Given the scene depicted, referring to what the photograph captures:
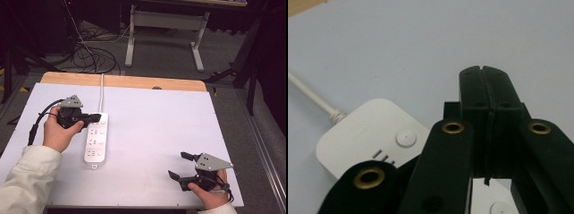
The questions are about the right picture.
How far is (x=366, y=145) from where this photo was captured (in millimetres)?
192

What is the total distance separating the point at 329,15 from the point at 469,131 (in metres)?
0.30

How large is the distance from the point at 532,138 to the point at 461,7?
0.31 meters

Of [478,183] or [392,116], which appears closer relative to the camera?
[478,183]

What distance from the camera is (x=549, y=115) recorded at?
0.819ft

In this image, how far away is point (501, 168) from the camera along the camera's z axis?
0.09m

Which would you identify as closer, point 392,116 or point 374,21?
point 392,116

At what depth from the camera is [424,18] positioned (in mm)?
329

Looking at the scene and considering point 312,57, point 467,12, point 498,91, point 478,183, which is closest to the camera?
point 498,91

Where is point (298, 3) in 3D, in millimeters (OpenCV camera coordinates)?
(-170, -135, 349)

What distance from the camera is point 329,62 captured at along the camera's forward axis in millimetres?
278

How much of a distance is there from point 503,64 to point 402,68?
11.5 cm

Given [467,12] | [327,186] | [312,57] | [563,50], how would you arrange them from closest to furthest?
[327,186]
[312,57]
[563,50]
[467,12]

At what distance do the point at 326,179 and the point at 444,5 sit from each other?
259 mm

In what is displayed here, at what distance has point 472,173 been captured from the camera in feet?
0.22

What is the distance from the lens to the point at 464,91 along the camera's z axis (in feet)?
0.32

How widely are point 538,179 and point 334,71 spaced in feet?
0.82

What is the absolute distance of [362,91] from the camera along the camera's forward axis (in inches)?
10.24

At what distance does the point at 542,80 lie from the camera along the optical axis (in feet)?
0.91

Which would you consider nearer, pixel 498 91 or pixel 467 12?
pixel 498 91

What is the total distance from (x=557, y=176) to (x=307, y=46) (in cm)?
29.5

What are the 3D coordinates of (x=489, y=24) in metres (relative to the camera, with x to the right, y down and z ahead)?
(0.078, -0.111, 0.330)

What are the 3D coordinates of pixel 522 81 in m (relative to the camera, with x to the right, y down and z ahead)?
(0.103, -0.028, 0.275)
